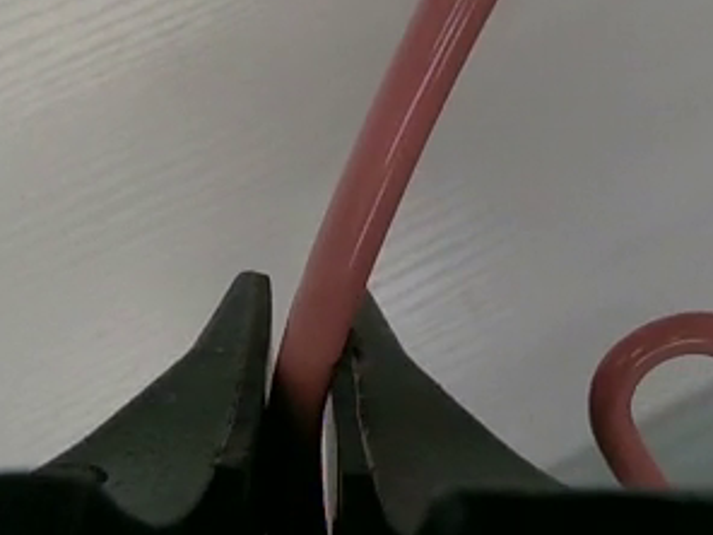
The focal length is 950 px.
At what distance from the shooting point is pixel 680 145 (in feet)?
0.924

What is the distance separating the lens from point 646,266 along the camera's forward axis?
0.952 feet

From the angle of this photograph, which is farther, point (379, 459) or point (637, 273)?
point (637, 273)

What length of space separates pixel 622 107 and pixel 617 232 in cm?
3.8

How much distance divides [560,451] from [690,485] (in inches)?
1.72

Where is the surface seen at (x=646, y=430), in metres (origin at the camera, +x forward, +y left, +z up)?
(0.303, -0.090, -0.050)

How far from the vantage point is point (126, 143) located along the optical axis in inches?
10.66

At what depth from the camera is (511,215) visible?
0.930ft

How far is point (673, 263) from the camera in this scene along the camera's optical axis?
29.0 cm

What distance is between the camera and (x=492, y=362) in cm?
29.4

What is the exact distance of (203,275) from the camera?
28.2 centimetres

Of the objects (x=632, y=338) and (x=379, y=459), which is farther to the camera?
(x=632, y=338)

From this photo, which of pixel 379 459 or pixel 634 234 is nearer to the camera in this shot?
pixel 379 459

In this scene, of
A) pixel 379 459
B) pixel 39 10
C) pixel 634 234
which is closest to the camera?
pixel 379 459

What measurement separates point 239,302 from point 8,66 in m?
0.172

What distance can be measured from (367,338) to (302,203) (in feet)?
0.553

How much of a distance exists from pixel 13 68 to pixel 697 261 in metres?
0.211

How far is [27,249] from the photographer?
0.276m

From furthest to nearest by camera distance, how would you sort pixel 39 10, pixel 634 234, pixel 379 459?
pixel 634 234
pixel 39 10
pixel 379 459

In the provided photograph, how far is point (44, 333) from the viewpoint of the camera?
283 millimetres

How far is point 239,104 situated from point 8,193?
0.238 ft

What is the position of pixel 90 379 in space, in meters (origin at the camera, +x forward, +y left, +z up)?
(0.287, 0.080, -0.033)

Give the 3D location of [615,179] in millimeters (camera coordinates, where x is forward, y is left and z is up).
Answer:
(283, -77, 27)
